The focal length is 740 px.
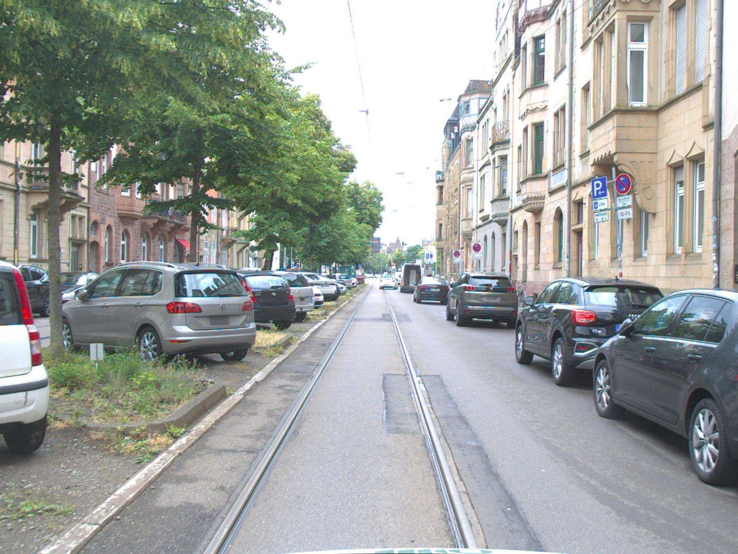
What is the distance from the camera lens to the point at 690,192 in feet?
54.7

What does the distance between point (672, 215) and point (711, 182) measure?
206 centimetres

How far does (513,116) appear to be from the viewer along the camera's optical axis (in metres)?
38.7

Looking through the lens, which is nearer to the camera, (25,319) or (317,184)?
(25,319)

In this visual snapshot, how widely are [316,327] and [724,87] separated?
1107cm

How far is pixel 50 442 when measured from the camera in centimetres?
620

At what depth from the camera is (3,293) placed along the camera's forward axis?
18.6 ft

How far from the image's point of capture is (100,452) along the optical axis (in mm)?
6146

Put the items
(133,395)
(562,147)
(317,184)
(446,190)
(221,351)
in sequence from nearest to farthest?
(133,395) < (221,351) < (317,184) < (562,147) < (446,190)

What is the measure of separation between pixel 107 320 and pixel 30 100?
14.0ft

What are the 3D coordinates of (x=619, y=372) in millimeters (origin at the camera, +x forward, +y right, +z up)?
(7804, 2656, -966)

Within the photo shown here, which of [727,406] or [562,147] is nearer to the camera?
[727,406]

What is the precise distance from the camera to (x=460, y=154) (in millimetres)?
57186

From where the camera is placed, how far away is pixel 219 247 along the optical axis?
70.1 metres

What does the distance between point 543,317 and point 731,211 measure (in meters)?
5.35

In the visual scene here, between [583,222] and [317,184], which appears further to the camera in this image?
[317,184]

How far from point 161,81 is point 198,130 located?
7269 millimetres

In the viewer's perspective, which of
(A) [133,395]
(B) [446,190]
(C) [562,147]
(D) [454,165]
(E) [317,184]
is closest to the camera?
(A) [133,395]

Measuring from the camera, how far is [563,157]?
28.6 meters

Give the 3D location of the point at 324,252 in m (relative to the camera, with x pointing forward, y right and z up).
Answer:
(51.49, -3.02, 1.63)

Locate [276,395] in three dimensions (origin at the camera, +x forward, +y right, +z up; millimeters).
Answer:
(9189, -1135, -1389)

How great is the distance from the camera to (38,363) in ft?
19.0

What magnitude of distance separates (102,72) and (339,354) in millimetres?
6544
